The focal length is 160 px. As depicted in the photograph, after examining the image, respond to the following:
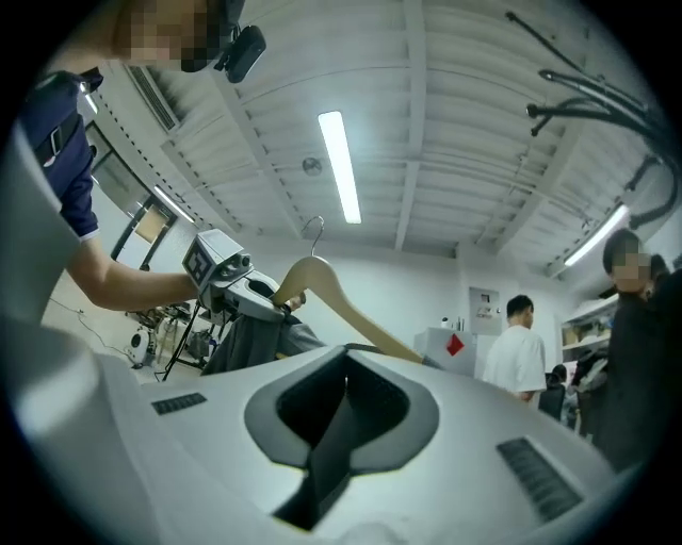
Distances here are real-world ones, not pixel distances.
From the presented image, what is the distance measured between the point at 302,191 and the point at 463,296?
8.358 ft

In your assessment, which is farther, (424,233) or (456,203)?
(424,233)

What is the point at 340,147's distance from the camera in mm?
1055

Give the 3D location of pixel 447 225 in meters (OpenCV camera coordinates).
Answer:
(1.409, -0.621, 1.903)

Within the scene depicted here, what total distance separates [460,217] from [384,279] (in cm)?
131.3

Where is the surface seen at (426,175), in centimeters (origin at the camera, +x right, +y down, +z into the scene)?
(87.3, -99.8, 141.0)

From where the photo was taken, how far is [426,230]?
6.925ft

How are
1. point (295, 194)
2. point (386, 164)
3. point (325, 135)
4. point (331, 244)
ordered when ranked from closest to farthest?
1. point (325, 135)
2. point (386, 164)
3. point (295, 194)
4. point (331, 244)

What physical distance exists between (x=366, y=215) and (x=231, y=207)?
266.4cm

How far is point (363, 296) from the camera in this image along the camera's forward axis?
85.18 inches

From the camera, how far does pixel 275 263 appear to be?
2676 mm

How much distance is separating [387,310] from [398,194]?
4.765ft

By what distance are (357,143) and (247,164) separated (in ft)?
5.012

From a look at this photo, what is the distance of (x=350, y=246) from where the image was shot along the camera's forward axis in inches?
101.31

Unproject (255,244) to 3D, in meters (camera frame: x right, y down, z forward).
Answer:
(-1.765, -0.543, 2.994)

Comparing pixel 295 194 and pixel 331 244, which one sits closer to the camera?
pixel 295 194

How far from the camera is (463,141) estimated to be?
97.6cm

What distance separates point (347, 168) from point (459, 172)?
111.2cm

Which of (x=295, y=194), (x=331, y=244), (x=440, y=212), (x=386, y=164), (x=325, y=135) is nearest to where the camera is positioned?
(x=325, y=135)

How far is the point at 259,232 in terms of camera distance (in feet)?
10.305

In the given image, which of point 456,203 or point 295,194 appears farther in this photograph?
point 295,194

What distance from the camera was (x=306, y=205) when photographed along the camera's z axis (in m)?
2.312

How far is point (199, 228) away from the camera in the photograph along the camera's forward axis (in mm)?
3493
